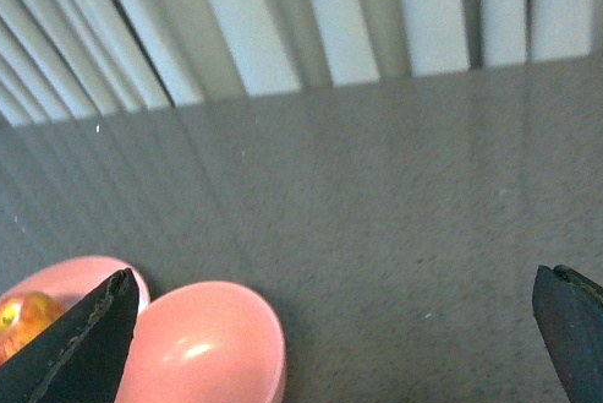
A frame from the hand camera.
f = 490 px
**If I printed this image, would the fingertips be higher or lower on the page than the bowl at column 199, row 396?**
Higher.

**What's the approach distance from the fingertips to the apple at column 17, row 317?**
19.7 cm.

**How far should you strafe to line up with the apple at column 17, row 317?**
Left: 21.7 cm.

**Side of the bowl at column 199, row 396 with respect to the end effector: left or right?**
Left.

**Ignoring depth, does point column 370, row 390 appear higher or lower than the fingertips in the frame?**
Lower.

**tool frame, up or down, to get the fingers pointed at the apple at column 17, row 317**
Down.

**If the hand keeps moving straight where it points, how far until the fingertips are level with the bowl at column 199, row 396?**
14.8 cm.

